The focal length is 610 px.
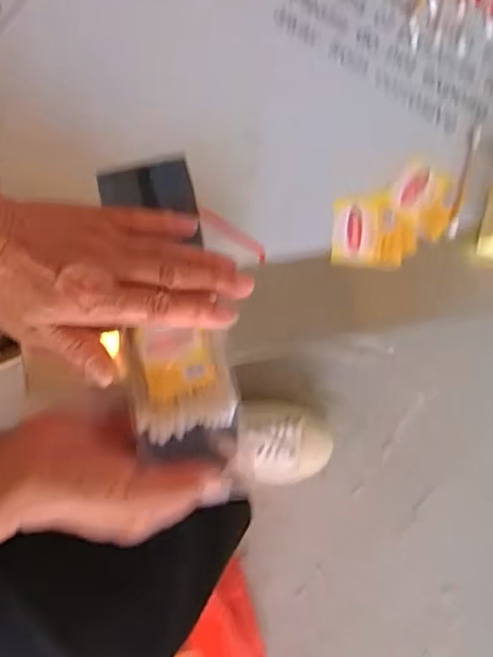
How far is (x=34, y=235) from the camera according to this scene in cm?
32.7

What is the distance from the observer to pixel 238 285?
356 mm

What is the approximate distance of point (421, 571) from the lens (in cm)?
87.6

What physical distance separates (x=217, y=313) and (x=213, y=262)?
32 millimetres

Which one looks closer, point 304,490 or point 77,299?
point 77,299

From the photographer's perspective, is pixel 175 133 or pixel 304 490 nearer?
pixel 175 133

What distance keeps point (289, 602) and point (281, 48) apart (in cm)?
68.2

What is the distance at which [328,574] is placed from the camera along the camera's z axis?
0.86 m

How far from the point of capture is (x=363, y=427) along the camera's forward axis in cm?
87.4

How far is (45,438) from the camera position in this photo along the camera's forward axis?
340 mm

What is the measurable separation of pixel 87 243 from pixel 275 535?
623 mm

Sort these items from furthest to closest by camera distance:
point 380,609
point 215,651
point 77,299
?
point 380,609 → point 215,651 → point 77,299

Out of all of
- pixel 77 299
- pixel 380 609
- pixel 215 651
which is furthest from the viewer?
pixel 380 609

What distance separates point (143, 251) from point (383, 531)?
63.8cm

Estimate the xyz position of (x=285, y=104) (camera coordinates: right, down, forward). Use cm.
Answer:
(2.6, -15.7, 41.7)

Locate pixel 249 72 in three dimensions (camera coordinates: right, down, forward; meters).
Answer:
(0.001, -0.181, 0.413)

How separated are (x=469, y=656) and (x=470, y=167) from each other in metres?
0.69

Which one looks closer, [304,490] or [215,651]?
[215,651]

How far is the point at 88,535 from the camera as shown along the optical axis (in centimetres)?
34.1

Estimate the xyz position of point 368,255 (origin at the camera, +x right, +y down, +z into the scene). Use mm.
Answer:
(72, -50, 401)

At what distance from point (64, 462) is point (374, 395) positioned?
0.60 m

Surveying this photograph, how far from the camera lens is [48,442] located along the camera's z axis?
337 millimetres

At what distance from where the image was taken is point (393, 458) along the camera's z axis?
87.4 cm
